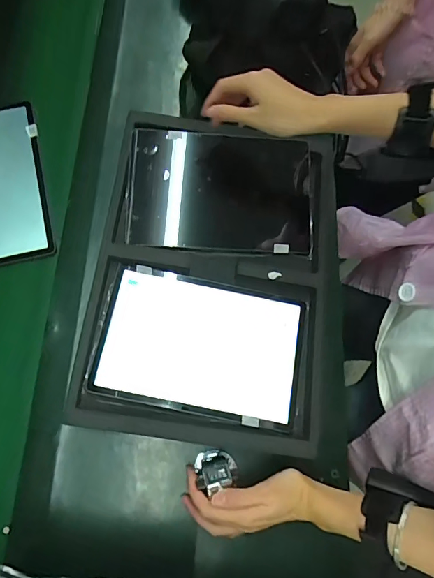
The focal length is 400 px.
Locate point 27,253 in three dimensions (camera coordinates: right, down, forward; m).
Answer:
(-0.263, -0.050, 0.545)

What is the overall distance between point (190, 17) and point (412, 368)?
689mm

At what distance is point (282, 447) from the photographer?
0.48 metres

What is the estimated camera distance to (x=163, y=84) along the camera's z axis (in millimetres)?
647

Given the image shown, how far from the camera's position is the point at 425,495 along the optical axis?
1.430 feet

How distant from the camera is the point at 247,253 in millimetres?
554

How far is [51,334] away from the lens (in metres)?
0.51

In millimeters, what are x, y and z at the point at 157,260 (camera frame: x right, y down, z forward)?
(-78, -39, 521)

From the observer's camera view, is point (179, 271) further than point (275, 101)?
Yes

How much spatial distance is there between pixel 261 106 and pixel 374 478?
42.4 cm

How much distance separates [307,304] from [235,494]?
0.799 ft

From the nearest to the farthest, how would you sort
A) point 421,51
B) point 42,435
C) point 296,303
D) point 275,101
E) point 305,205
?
point 275,101 < point 42,435 < point 296,303 < point 421,51 < point 305,205

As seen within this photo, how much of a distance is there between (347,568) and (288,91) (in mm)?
526

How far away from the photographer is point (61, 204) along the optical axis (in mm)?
560

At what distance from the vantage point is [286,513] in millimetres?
435

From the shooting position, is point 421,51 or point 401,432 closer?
point 401,432

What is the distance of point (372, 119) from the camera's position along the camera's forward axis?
42.1 cm

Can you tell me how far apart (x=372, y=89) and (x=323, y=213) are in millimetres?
274

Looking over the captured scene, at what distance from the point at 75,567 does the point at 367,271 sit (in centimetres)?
53.0

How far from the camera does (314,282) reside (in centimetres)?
53.7

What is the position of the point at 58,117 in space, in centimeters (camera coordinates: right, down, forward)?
(-27.8, -30.1, 67.8)

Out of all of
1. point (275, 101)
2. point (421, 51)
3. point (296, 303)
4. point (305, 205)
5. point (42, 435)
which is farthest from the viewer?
point (305, 205)

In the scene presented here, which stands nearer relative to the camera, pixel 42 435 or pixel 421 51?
pixel 42 435
